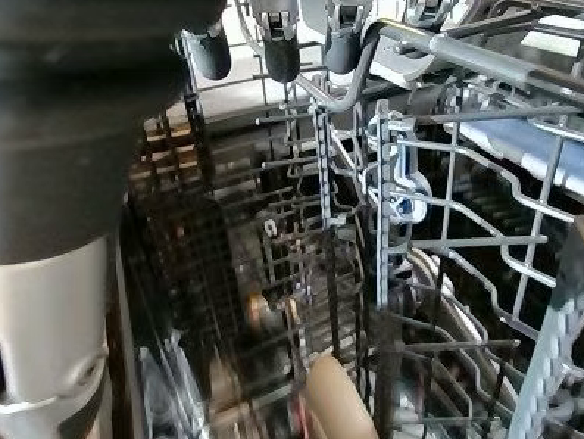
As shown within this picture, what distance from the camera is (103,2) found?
4.7 centimetres

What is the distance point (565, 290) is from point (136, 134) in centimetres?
11.6

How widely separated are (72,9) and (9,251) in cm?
3.0

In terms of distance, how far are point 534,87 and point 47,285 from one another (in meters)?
0.108

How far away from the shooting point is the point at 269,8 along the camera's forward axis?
0.495 ft

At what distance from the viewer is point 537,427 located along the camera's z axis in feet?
0.596

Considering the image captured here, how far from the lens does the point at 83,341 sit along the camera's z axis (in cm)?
7.8

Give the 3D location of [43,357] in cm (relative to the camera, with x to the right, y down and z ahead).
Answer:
(-3.8, 2.1, 7.2)

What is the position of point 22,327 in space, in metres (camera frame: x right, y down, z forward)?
(-0.038, 0.015, 0.066)

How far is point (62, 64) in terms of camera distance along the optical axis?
4.8cm

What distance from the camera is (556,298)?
0.130m

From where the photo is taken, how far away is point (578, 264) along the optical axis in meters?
0.107

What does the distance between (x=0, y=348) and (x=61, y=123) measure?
3.7cm

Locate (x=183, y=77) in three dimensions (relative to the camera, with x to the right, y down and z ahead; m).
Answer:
(-0.015, -0.019, 0.062)

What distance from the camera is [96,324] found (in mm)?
82

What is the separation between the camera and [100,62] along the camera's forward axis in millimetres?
50
